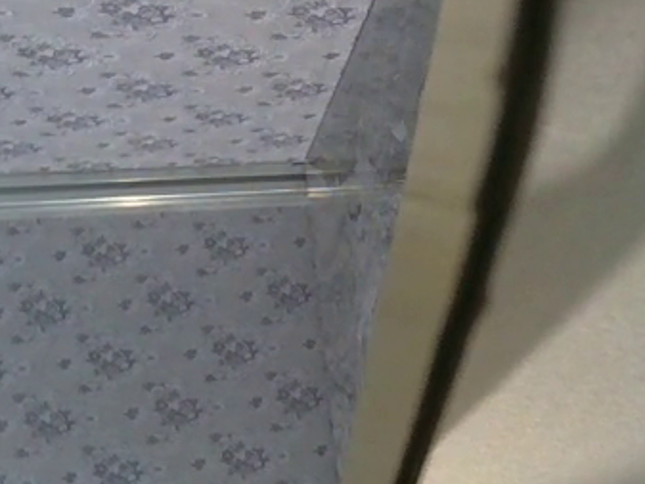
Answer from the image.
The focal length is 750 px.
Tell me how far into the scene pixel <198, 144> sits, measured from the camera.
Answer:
Roughly 76.2 centimeters.
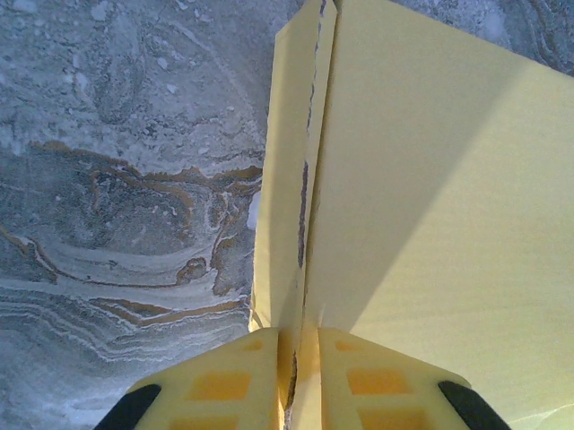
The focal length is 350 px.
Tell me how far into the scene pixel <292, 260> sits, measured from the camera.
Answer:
Roughly 8.8 centimeters.
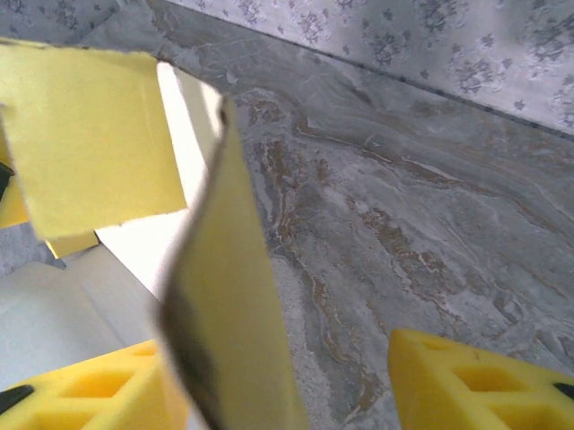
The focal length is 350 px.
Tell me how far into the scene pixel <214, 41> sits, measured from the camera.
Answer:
Roughly 57.4 centimeters.
